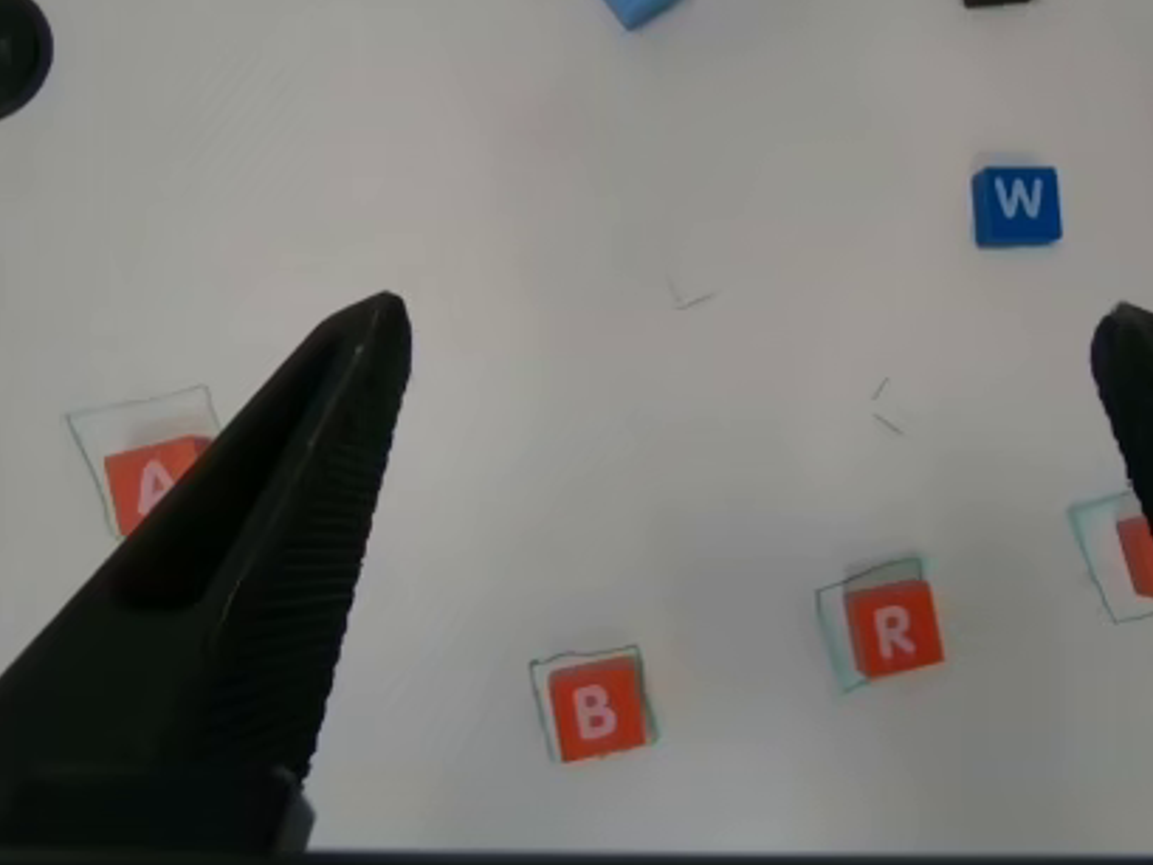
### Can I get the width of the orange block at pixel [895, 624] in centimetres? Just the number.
3.1

